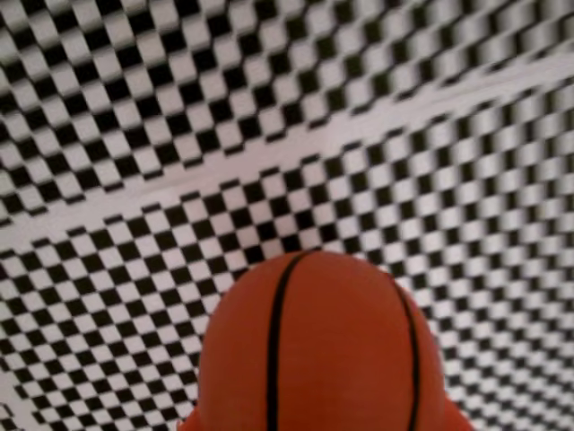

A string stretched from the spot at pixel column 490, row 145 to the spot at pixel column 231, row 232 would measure 80 millimetres.
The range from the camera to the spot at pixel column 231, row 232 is 97 millimetres.
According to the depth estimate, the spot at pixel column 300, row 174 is 91 millimetres from the camera.
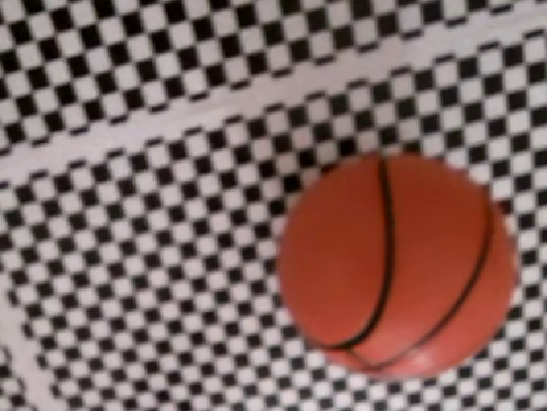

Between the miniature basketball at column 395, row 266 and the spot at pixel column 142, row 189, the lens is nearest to the miniature basketball at column 395, row 266.
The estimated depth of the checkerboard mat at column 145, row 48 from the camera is 130 millimetres.
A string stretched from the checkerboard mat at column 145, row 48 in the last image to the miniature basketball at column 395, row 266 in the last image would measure 90 millimetres.
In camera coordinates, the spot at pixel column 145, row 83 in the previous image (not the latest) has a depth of 82 millimetres.
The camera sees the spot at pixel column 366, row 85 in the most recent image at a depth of 139 millimetres.
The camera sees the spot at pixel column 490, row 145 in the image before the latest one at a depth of 90 millimetres.
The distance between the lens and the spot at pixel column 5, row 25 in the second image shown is 124 millimetres.
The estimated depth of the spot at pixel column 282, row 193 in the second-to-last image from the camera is 93 millimetres.
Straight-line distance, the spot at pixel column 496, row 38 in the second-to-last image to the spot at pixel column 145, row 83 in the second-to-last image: 93 millimetres.
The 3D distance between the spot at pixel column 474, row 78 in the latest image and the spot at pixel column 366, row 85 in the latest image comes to 32 millimetres.
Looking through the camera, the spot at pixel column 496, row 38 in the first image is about 81 millimetres away.
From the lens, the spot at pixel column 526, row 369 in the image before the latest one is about 120 millimetres away.
